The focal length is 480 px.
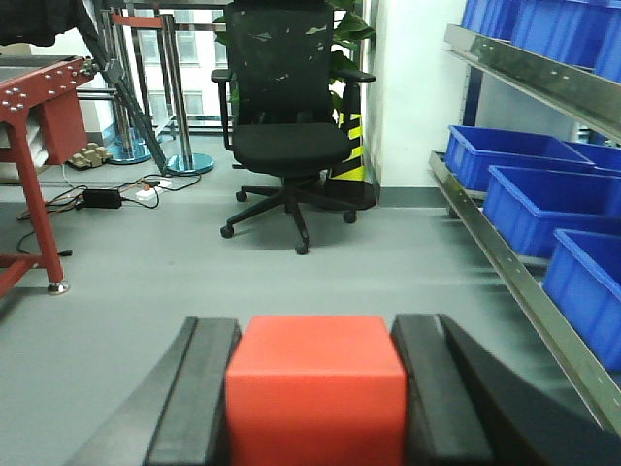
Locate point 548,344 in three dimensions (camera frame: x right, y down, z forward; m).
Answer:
(0.564, 0.314, 1.145)

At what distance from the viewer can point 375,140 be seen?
2.459m

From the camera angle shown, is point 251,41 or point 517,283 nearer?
point 517,283

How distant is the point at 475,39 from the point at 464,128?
1.362 feet

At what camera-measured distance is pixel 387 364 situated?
0.088 meters

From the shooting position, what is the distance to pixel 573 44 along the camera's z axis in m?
1.161

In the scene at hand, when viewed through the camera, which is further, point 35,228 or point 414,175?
point 414,175

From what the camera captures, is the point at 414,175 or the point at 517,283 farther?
the point at 414,175

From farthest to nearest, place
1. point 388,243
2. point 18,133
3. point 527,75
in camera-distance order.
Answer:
point 388,243 > point 18,133 > point 527,75

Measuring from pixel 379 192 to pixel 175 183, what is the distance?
1.136m

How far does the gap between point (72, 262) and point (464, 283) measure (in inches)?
61.40

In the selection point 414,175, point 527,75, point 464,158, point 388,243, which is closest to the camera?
point 527,75

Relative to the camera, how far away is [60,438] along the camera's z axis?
1228mm

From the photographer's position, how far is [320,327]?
10.1cm

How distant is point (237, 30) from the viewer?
83.02 inches

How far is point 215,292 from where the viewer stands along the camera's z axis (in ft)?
5.831

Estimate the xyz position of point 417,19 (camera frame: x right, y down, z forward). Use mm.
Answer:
(456, -817, 2061)

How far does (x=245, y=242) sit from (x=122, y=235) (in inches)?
21.92

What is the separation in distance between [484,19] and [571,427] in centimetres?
180.0

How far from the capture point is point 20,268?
1.689m

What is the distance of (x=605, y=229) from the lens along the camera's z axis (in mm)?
1312

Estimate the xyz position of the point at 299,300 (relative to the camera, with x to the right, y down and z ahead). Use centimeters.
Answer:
(-4.0, 32.0, 173.7)

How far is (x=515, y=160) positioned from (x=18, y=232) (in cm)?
211.8
